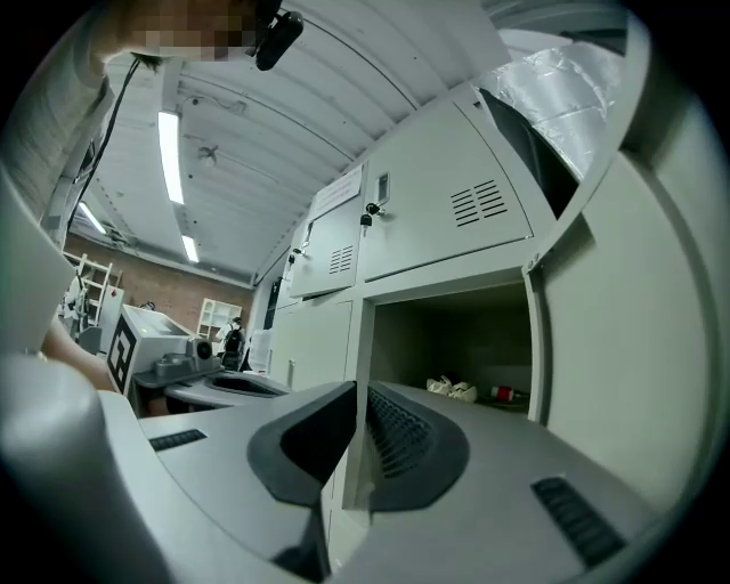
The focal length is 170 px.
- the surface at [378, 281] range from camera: 30.0 cm.
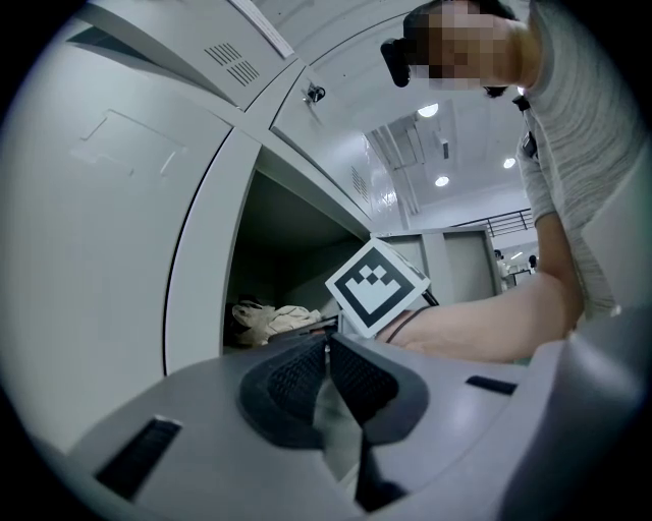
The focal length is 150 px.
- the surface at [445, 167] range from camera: 372.5 cm.
